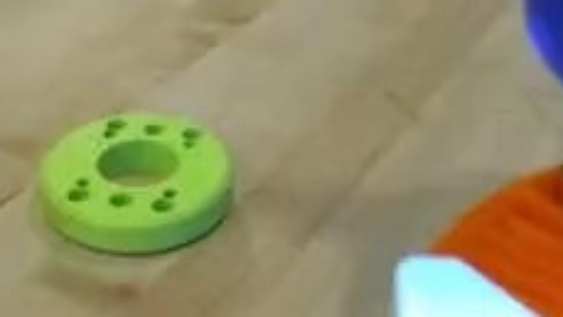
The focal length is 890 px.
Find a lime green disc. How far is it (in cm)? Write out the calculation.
Pixel: (136, 170)
Endpoints: (40, 183), (232, 183)
Span in pixels = 232 - 40 = 192 px
Real span ≈ 8.7 cm
Distance = focal length * real span / span in pixels = 890 * 8.7 / 192 = 40.3 cm
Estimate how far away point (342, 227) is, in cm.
43.4
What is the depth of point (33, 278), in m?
0.39
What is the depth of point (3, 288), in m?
0.38
